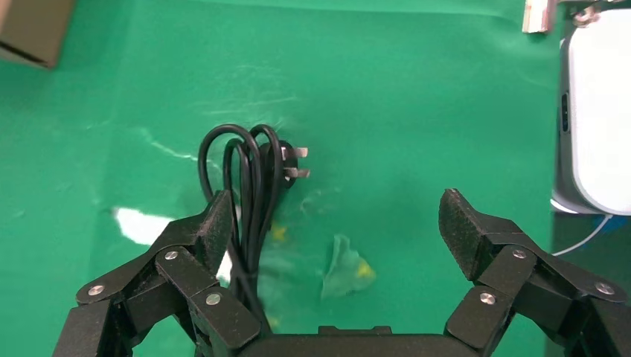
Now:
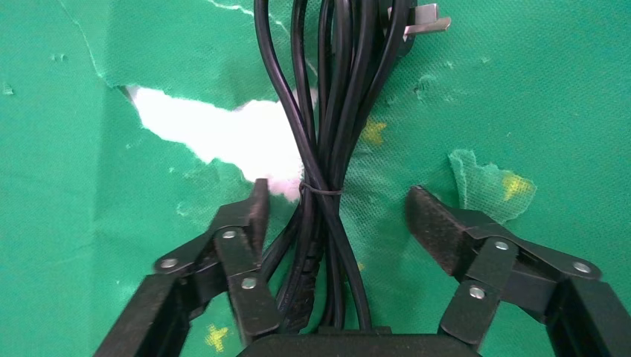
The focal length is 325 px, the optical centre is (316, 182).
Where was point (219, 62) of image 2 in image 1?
[177, 192]
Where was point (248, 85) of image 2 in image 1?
[195, 205]
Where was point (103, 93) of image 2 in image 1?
[95, 214]
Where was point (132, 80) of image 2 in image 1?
[117, 204]
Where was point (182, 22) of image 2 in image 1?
[153, 167]
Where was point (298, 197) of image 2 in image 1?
[231, 278]
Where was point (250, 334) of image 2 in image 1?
on the gripper
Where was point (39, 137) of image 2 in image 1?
[42, 245]
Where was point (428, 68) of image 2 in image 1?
[307, 194]
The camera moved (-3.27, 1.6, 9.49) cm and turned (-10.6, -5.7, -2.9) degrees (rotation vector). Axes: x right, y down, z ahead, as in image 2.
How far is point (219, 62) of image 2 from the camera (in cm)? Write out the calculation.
Match in image 1: (177, 192)
Lens distortion: small
Without the rotation = (177, 192) rotated by (10.6, 5.7, 2.9) degrees = (214, 126)
Shift in y = 126 - 62 = 64 px
Pixels from centre = 126 - 182 = -56 px
Depth = (focal length * move down - pixels from centre * move ahead) / shift = (325 * 1.6 - (-56) * 9.49) / 64 = (520 - (-531.44)) / 64 = 1051.44 / 64 = 16.4 cm
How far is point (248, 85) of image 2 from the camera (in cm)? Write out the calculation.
Match in image 1: (195, 205)
Lens distortion: small
Without the rotation = (195, 205) rotated by (10.6, 5.7, 2.9) degrees = (231, 140)
Shift in y = 140 - 85 = 55 px
Pixels from centre = 140 - 182 = -42 px
Depth = (focal length * move down - pixels from centre * move ahead) / shift = (325 * 1.6 - (-42) * 9.49) / 55 = (520 - (-398.58)) / 55 = 918.58 / 55 = 16.7 cm
